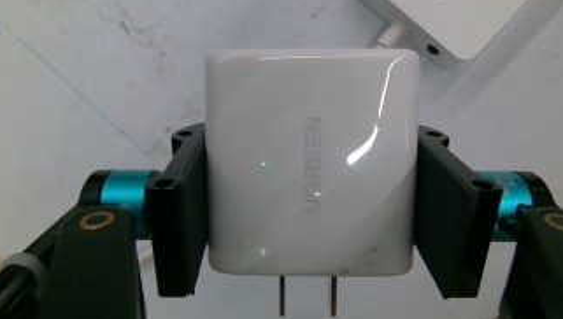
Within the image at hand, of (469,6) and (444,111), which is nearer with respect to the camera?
(469,6)

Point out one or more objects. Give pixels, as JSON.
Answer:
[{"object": "white charger plug", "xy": [311, 174]}]

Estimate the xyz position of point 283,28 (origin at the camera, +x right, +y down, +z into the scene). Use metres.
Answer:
(0.001, -0.086, 0.249)

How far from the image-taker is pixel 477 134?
24.5cm

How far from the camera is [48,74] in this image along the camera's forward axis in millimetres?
263

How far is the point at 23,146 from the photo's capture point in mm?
268

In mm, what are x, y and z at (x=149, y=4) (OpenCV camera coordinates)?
(-90, -106, 254)

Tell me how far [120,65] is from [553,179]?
0.967ft

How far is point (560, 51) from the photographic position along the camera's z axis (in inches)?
9.38

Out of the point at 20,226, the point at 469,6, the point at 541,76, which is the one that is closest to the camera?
the point at 469,6

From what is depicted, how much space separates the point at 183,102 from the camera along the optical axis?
257mm

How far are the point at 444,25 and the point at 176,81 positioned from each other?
171mm

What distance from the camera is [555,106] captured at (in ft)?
0.790

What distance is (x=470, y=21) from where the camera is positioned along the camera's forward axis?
0.213m

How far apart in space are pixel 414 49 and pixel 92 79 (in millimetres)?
219

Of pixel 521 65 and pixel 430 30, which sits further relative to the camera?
pixel 521 65

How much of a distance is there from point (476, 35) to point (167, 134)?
0.200 metres

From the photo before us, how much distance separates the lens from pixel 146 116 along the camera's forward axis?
0.260 meters
